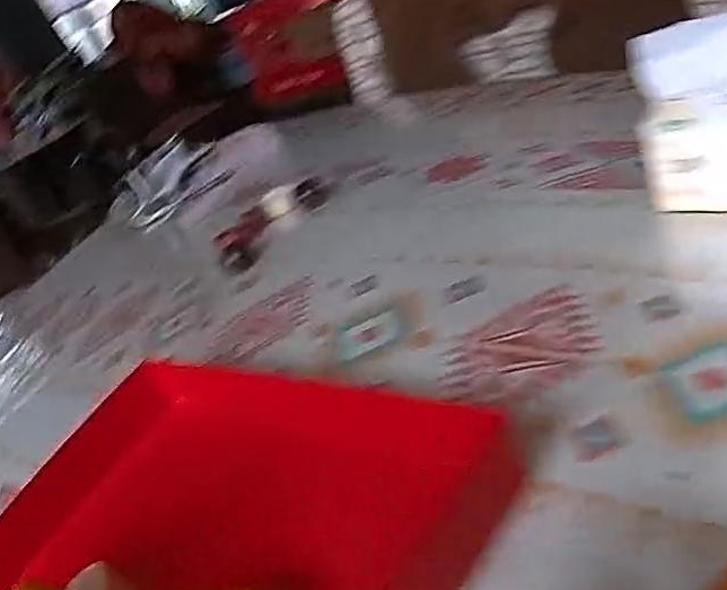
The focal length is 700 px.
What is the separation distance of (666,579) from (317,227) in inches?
15.67

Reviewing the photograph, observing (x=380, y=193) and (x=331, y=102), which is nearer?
(x=380, y=193)

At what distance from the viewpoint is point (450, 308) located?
365mm

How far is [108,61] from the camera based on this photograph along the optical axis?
140.12 inches

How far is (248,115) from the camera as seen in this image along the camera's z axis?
141.25 inches

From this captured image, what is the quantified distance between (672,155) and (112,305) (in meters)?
0.467

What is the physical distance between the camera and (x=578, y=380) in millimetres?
281

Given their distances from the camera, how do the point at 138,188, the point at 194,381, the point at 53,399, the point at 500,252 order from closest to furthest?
the point at 194,381 < the point at 500,252 < the point at 53,399 < the point at 138,188

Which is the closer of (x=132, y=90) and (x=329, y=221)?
(x=329, y=221)

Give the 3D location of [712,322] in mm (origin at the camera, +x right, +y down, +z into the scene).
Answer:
(153, 3, 281)

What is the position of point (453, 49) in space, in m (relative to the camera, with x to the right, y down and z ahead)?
(0.121, -0.347, 0.915)

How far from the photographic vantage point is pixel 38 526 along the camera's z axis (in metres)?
0.323

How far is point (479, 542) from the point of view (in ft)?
0.713

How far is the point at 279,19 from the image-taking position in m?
2.713

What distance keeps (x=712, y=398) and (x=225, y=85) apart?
3786 mm

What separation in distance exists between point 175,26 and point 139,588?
3.642 metres

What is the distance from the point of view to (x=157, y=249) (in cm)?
67.2

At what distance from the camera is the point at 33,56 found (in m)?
4.994

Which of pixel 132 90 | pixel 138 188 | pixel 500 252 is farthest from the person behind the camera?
pixel 132 90

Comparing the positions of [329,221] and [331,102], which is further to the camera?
[331,102]

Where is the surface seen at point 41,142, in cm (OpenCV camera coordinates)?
(-176.3, -96.5, 358.2)

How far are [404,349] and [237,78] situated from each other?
3.613m

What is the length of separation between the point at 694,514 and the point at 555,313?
0.139 meters
